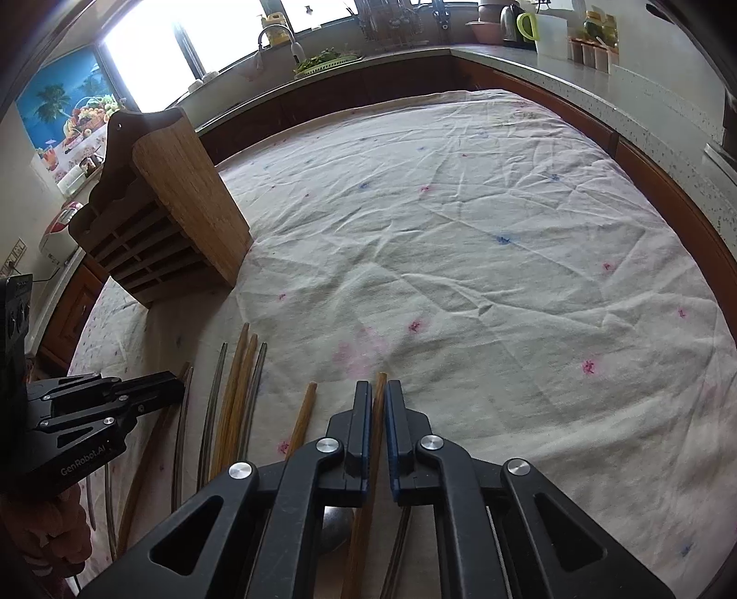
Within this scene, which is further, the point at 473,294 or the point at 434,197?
the point at 434,197

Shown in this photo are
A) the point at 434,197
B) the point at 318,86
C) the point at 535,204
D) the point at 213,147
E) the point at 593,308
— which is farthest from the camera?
the point at 213,147

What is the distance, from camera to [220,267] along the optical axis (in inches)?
7.71

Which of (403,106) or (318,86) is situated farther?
(318,86)

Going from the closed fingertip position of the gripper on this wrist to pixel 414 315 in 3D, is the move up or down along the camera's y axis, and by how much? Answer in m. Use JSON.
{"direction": "up", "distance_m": 0.037}

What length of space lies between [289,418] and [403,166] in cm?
23.5

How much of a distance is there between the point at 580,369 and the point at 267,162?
0.435 m

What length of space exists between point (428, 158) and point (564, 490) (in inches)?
10.95

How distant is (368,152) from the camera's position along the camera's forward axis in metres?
0.281

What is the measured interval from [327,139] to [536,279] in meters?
0.343

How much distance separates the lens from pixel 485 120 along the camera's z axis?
0.272m

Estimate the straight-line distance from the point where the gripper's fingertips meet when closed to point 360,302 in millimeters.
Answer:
58

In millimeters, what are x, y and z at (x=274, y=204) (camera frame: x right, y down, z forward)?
(-104, -116, 265)

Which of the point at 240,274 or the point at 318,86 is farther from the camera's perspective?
the point at 318,86

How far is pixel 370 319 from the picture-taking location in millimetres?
157

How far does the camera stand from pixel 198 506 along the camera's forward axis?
0.049 meters

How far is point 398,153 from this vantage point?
0.858ft

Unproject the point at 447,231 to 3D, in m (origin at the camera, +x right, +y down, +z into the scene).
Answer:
(0.048, -0.057, 0.179)

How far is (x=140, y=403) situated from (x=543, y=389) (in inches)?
8.83

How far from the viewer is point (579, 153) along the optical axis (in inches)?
7.73

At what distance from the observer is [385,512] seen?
0.100 metres

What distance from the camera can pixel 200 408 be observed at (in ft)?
0.500

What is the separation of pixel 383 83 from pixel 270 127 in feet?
1.723

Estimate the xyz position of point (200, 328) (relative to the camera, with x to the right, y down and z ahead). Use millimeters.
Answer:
(-137, 10, 192)

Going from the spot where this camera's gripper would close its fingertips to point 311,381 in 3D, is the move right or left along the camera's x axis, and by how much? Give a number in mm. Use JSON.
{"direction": "left", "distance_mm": 34}

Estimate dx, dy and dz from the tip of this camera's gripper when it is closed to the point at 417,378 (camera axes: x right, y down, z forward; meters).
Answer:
(0.019, -0.007, 0.002)

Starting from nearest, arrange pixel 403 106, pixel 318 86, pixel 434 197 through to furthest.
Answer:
pixel 434 197
pixel 403 106
pixel 318 86
